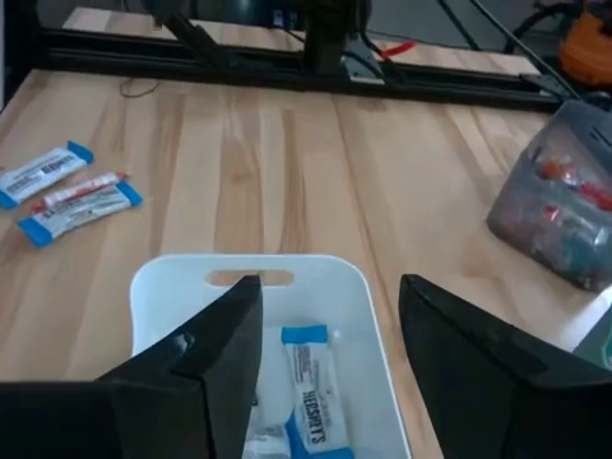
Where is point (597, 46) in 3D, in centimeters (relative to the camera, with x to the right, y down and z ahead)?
(172.2, -108.1, 242.3)

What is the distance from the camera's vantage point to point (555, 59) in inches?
105.27

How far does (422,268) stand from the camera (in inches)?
14.74

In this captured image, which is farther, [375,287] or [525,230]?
[525,230]

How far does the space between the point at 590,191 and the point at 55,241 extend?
54.0cm

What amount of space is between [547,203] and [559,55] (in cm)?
288.6

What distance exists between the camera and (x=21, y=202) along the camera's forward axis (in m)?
0.352

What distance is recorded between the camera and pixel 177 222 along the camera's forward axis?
0.366 m

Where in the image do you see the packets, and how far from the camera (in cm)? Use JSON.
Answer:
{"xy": [307, 381], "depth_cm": 27.0}

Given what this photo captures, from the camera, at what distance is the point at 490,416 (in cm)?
6.9

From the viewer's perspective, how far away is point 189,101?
491mm

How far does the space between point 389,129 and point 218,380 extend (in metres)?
0.491

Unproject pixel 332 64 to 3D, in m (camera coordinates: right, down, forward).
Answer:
(0.034, -0.213, 0.532)

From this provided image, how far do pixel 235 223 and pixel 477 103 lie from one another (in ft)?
1.360

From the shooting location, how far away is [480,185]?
468 millimetres

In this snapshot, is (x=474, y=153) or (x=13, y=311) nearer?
(x=13, y=311)

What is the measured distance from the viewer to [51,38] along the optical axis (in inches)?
19.39

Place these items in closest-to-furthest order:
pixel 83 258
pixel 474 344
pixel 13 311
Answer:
pixel 474 344 → pixel 13 311 → pixel 83 258
